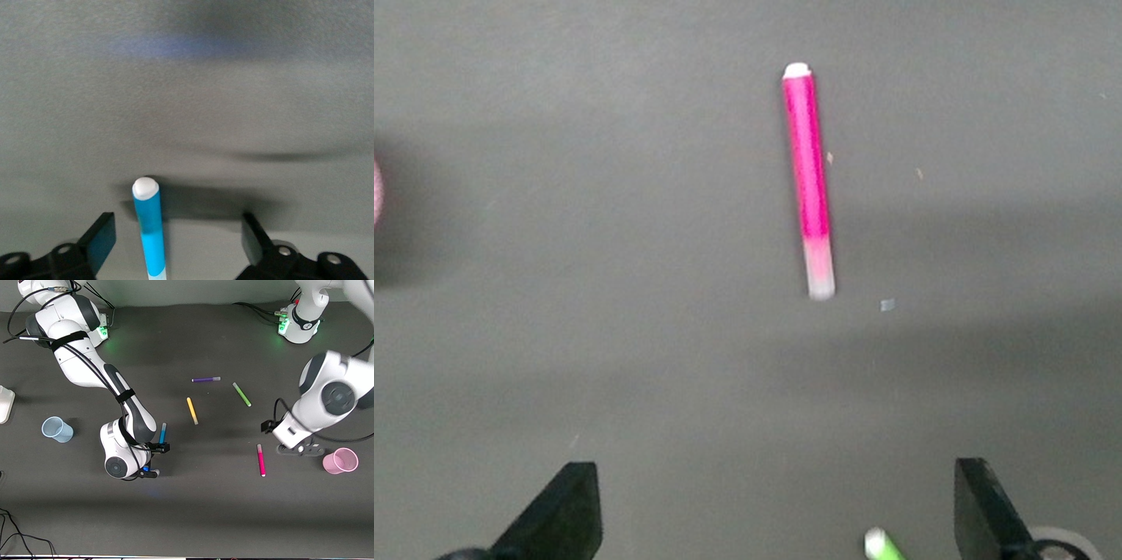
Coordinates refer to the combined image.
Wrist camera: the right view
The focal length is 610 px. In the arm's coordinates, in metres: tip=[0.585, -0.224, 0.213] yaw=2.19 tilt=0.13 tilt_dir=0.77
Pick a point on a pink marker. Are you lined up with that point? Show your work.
Pink marker: at (810, 178)
Spot straight below the gripper: (793, 294)
Offset right in the picture ~ 0.012 m
Offset up in the picture ~ 0.072 m
Picture right, in the arm's axes = (cos(yaw), sin(yaw)) = (cos(2.19), sin(2.19)) = (-0.580, 0.814)
Picture up, in the arm's axes = (-sin(yaw), cos(yaw)) = (-0.814, -0.580)
Move = offset right * picture right + offset up * picture up = 0.012 * (-0.580, 0.814) + 0.072 * (-0.814, -0.580) = (-0.066, -0.032) m
Target = tip + move = (0.585, -0.224) + (-0.066, -0.032) = (0.519, -0.256) m
Length of the move = sqrt((-0.066)**2 + (-0.032)**2) = 0.073 m
Lined up (within 0.02 m)? 0.073 >= 0.02, so no
